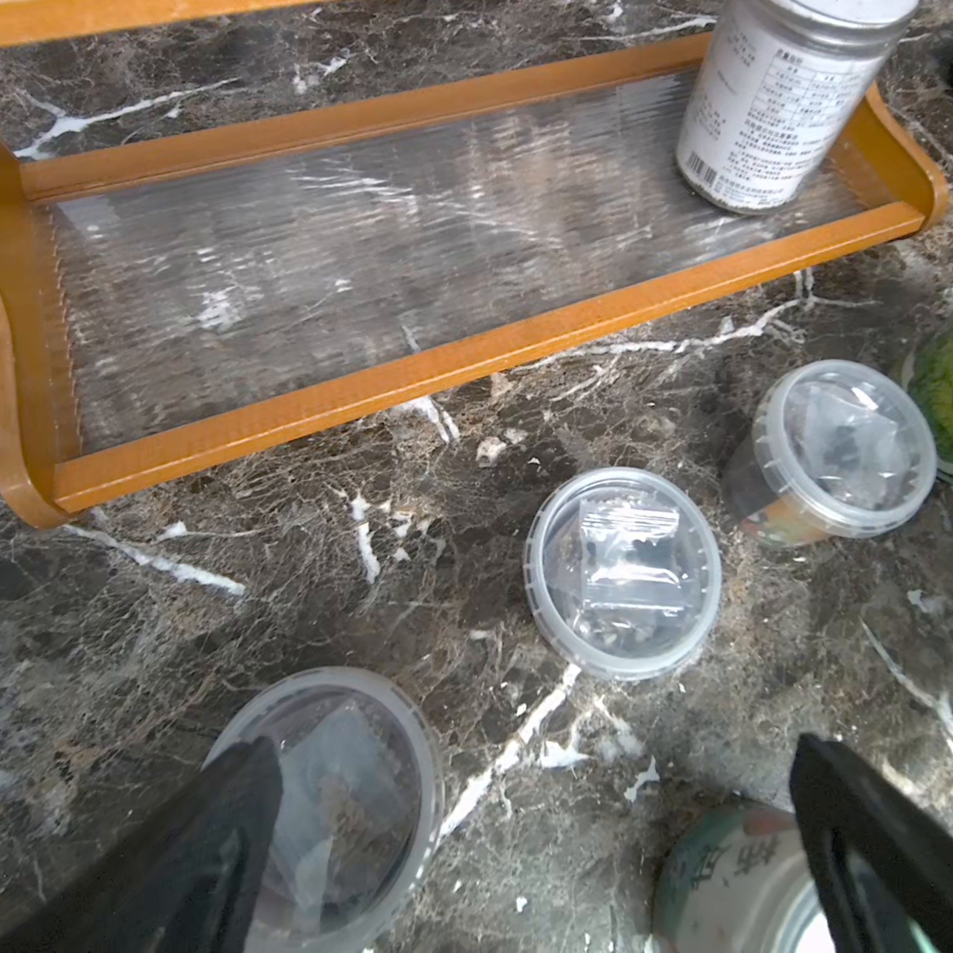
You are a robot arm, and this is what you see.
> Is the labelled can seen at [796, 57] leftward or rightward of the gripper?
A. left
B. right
B. right
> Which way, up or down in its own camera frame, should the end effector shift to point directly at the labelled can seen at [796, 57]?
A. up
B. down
A. up
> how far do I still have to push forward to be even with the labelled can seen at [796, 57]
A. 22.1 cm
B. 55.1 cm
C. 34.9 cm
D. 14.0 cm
A. 22.1 cm
